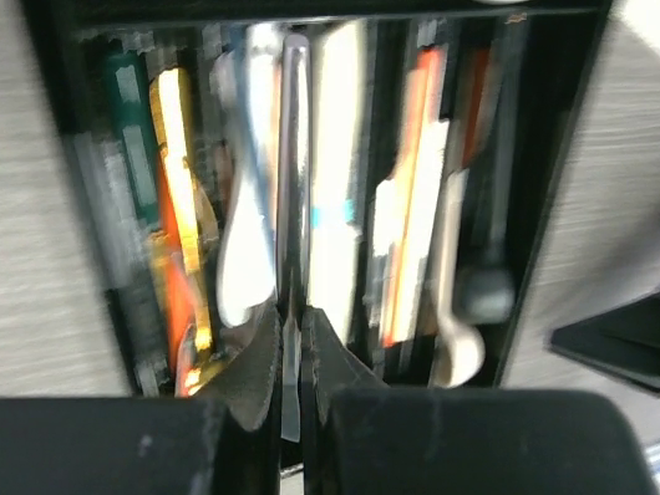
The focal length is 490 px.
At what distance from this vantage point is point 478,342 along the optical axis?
0.311 metres

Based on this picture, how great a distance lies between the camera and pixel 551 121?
244 millimetres

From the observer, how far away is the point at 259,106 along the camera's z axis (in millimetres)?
203

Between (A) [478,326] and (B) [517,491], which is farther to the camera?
(A) [478,326]

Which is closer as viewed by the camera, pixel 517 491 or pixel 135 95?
pixel 517 491

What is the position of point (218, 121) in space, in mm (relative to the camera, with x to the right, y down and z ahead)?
(-48, -54, 208)

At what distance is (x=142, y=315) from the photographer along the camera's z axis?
244 mm

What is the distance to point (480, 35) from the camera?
23.7 cm

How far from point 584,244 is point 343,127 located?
240 millimetres

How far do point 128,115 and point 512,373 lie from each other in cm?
36.8

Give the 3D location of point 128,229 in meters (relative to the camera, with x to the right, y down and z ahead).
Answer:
(-0.093, -0.008, 0.221)

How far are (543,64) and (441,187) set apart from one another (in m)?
0.077

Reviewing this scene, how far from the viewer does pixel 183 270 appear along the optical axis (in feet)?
0.758

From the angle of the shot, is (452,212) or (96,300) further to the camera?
(452,212)

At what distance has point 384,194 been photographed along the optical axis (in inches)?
10.32

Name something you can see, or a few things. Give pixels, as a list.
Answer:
- thin steel utensil [293, 161]

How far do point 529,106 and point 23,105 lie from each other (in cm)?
23.5

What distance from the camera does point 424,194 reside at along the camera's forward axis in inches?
10.73
